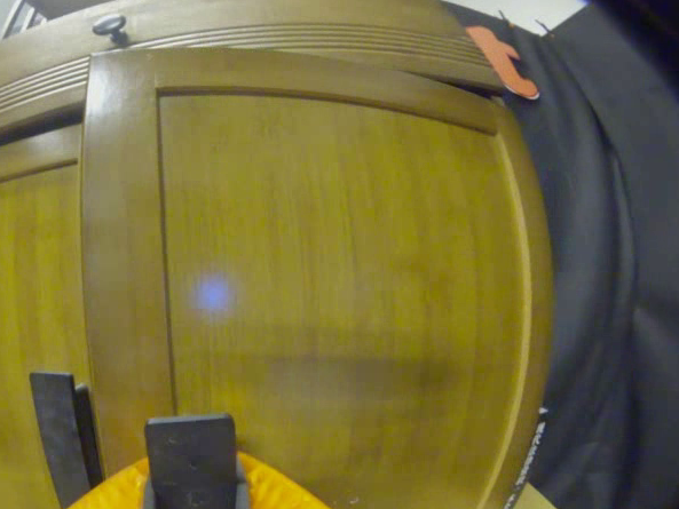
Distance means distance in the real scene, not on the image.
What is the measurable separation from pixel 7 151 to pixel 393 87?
0.177 metres

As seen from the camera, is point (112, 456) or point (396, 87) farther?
point (396, 87)

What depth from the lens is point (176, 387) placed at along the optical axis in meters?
0.109

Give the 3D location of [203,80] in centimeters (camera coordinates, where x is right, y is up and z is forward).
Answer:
(-4.5, 8.0, 12.4)

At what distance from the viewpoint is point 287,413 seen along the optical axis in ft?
0.396

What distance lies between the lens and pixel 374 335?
0.133 metres

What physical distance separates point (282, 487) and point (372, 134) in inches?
5.78

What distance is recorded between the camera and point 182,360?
0.111 meters

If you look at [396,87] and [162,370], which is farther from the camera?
[396,87]

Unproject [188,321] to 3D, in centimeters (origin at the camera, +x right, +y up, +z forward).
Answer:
(-5.0, -2.6, 11.3)

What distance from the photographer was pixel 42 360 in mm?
109

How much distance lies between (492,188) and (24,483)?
281 mm

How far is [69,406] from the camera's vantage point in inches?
3.68

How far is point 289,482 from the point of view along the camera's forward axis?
9.8cm

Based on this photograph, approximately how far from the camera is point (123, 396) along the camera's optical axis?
0.101m

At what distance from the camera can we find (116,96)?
11.3 centimetres

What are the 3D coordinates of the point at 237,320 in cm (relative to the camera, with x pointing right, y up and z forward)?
(-3.4, -2.5, 11.9)

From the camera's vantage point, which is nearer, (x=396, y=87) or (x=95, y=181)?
(x=95, y=181)

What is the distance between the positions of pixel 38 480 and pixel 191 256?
0.506ft

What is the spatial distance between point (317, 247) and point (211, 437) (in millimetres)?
80

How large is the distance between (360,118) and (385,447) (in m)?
0.147
